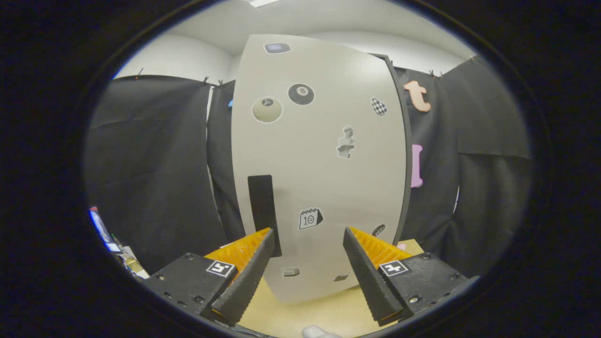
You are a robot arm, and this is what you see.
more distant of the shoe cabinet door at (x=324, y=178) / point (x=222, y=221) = Point (x=222, y=221)
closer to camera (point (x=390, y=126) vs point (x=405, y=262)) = Point (x=405, y=262)
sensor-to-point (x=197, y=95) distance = 789 mm
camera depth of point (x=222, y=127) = 949 mm
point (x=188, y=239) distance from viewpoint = 734 mm
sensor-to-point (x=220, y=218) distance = 1004 mm
